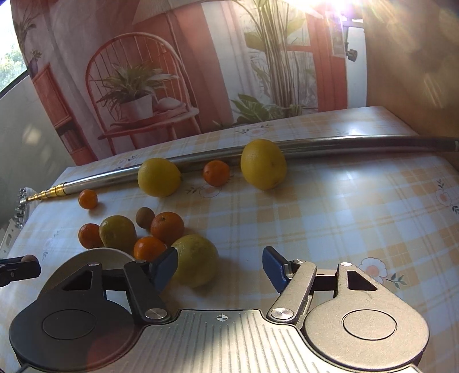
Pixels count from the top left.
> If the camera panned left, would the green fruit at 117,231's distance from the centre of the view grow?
no
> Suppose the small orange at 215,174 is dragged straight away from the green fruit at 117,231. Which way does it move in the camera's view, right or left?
right
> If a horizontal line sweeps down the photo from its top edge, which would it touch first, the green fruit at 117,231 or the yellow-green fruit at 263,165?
the yellow-green fruit
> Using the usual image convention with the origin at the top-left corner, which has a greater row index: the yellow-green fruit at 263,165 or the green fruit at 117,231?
the green fruit
